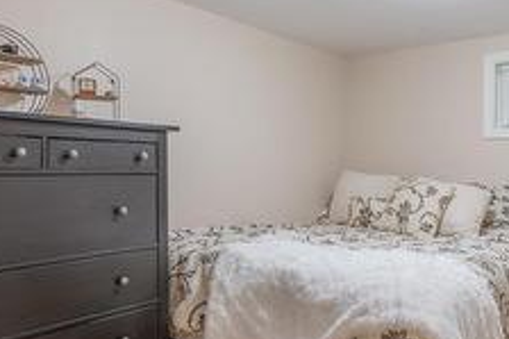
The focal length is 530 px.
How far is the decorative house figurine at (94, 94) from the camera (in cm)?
247.7
